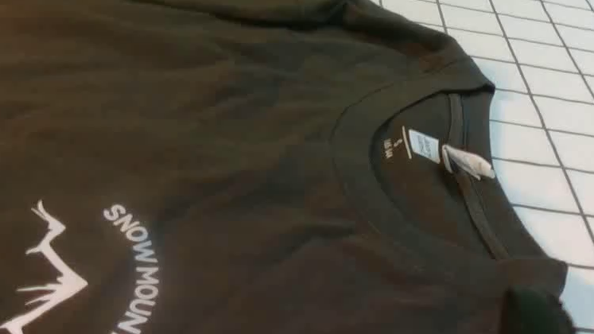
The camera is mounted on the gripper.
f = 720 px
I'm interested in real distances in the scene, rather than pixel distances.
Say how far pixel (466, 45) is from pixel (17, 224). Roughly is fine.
The Euclidean distance from pixel (466, 45) to pixel (17, 224) measures 13 inches.
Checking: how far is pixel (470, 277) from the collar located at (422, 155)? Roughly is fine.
A string stretched from pixel (470, 277) to the collar located at (422, 155) would measure 3 inches.
